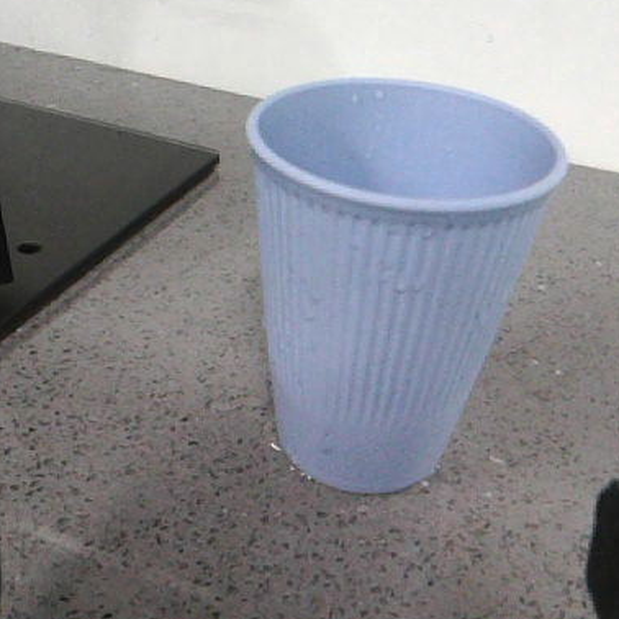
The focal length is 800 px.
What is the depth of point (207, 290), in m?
0.336
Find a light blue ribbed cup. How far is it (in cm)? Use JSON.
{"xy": [451, 162], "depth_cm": 22.7}
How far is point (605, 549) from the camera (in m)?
0.114
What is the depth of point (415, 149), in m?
0.230
